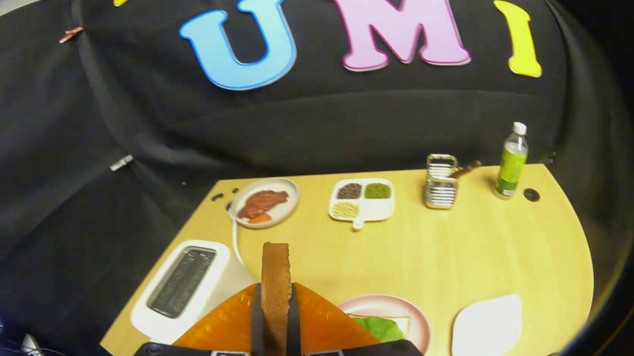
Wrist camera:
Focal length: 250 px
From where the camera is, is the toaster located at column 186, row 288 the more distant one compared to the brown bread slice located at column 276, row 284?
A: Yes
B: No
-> A
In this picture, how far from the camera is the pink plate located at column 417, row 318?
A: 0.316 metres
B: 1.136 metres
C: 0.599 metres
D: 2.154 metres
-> A
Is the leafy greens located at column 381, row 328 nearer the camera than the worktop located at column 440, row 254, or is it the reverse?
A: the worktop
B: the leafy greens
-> B
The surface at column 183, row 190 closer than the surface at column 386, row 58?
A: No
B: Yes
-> A
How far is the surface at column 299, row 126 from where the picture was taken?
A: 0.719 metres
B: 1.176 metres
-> A
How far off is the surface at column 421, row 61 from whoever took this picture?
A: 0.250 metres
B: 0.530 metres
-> B
